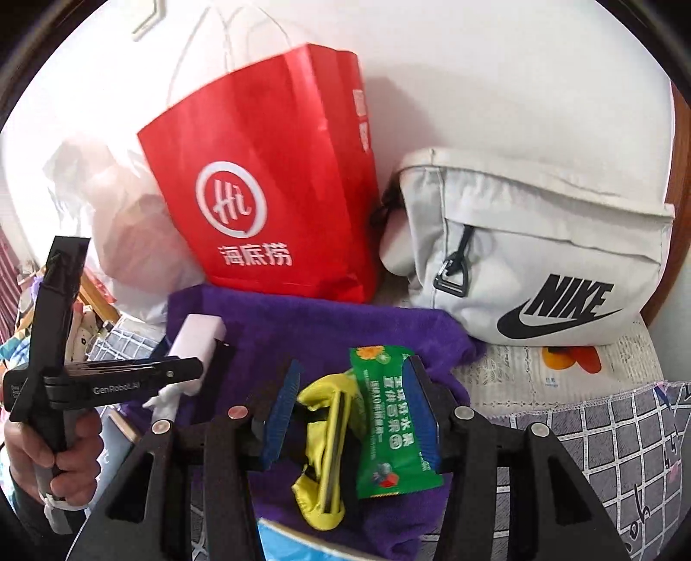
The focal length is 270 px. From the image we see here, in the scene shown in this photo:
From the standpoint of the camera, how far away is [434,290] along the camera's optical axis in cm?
23.5

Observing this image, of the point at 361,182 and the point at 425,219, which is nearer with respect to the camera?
the point at 425,219

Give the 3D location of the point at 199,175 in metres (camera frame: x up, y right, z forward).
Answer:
(0.116, -0.148, 0.210)

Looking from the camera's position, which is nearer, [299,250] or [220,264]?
[299,250]

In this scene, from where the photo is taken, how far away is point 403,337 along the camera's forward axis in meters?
0.248

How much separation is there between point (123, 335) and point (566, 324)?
0.626 m

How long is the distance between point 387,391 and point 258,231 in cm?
18.5

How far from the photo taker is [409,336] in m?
0.245

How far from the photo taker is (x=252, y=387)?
247mm

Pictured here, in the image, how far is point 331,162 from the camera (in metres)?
0.185

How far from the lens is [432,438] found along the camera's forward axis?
0.236 ft

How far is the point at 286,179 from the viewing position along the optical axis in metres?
0.200

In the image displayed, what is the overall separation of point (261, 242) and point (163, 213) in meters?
0.228

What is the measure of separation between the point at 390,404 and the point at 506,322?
128 millimetres

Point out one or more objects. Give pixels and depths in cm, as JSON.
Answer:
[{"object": "green foil snack packet", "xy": [388, 418], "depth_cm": 17.0}, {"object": "red paper bag", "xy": [268, 181], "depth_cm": 20.3}, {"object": "grey Nike waist bag", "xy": [531, 255], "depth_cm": 17.5}]

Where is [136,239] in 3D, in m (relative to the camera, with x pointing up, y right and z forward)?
(0.073, -0.286, 0.264)

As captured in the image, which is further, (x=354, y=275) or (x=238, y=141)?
(x=354, y=275)

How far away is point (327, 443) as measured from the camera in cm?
13.8
